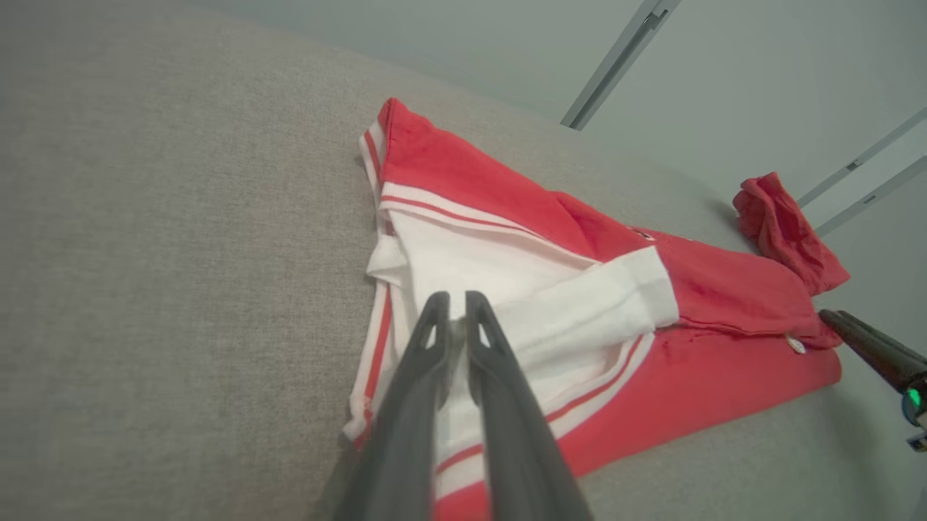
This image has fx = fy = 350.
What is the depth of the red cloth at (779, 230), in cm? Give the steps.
True span ≈ 14.7 cm
Endpoints: (744, 182), (823, 291)
Apparent span = sqrt((823 - 744)^2 + (291 - 182)^2) = 135 px
Distance from the camera = focal length * true span / apparent span = 350 * 14.7 / 135 = 38.1 cm
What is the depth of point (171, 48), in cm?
19.3
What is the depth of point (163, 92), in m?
0.168
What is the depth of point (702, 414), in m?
0.183
